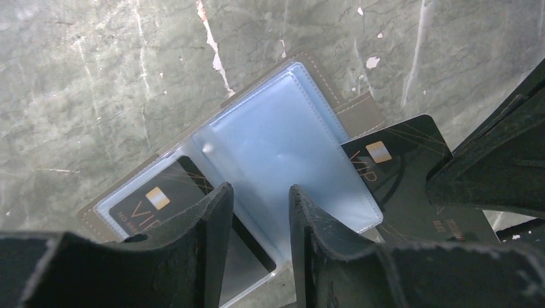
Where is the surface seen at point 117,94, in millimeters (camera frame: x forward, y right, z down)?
(149, -83, -33)

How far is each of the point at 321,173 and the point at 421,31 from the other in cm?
10.2

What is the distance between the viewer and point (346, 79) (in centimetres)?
16.0

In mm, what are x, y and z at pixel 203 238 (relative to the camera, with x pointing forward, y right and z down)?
(86, -21, 26)

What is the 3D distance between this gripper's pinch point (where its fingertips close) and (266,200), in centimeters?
1.1

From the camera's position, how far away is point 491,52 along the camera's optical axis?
0.166m

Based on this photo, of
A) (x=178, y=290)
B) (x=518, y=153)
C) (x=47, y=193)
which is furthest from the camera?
(x=47, y=193)

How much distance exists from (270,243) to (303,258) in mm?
82

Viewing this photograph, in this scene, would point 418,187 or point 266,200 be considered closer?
point 418,187

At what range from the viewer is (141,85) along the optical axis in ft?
0.491

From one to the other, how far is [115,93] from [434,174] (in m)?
0.166

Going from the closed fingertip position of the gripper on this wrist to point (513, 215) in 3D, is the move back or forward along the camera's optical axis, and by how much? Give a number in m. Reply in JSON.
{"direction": "forward", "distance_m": 0.039}

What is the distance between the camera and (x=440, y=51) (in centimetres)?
16.3

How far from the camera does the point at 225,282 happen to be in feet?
0.532

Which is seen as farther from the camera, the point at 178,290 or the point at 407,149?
the point at 407,149

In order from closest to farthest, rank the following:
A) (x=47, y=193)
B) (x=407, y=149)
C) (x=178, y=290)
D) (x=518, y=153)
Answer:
(x=178, y=290)
(x=518, y=153)
(x=407, y=149)
(x=47, y=193)

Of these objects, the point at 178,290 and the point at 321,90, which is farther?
the point at 321,90

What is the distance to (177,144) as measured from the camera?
157mm

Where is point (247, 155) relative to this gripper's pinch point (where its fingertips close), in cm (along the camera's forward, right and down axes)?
(0.2, -0.7, -1.8)

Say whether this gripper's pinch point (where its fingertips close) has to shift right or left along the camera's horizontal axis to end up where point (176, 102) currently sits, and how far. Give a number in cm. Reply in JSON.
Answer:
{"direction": "left", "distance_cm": 4.7}

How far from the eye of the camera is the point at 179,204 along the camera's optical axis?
0.151 m

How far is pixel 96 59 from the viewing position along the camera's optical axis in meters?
0.145

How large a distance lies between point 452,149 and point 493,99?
1.58 inches

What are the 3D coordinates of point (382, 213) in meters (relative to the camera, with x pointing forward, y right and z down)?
(0.151, 0.060, 0.031)

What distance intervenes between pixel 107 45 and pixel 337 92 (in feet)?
0.418

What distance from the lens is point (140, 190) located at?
150mm

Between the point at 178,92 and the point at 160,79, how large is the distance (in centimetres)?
1.2
